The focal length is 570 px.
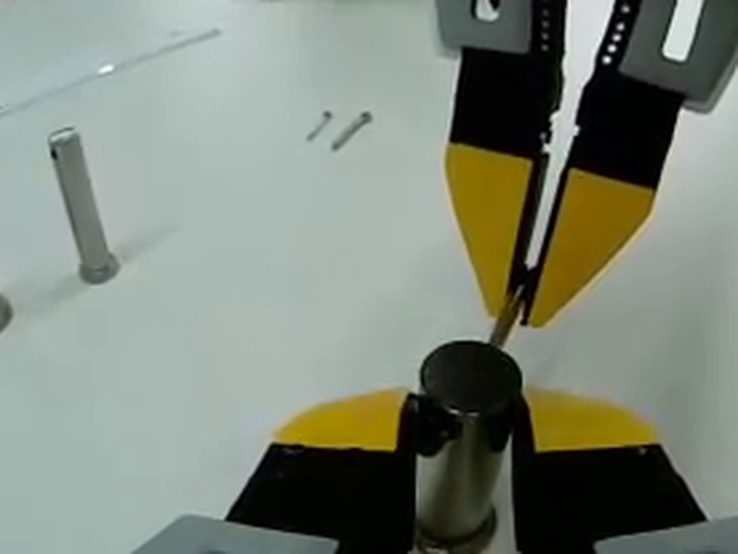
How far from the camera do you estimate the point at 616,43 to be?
109 mm

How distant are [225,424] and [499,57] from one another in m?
0.134

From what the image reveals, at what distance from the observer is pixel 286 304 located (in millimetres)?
217

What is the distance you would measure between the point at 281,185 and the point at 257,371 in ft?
0.416

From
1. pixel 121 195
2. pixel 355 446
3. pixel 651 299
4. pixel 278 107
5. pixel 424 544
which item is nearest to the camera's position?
pixel 355 446

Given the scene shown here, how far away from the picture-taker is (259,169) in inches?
11.88

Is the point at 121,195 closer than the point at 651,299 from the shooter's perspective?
No

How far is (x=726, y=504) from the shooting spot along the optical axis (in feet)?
0.449

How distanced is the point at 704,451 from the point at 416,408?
0.368ft

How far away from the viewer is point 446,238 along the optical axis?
252mm

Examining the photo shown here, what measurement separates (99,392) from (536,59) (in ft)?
0.560

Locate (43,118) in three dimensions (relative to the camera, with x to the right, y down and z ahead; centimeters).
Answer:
(-24.2, -9.9, 35.2)

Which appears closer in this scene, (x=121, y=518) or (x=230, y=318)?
(x=121, y=518)

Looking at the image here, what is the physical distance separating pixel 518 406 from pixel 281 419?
0.091 meters

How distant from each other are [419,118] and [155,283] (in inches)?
8.34

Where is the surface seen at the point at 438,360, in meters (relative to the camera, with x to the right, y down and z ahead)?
(0.013, 0.017, 0.111)

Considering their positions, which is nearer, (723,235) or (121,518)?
(121,518)

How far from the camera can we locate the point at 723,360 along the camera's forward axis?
0.183 meters

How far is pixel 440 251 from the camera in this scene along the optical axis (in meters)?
0.244

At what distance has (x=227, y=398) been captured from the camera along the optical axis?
0.180 meters

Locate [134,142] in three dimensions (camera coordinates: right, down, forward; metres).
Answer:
(-0.148, -0.076, 0.323)

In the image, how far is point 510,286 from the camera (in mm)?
142

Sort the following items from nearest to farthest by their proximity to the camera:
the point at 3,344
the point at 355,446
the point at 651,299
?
the point at 355,446
the point at 3,344
the point at 651,299
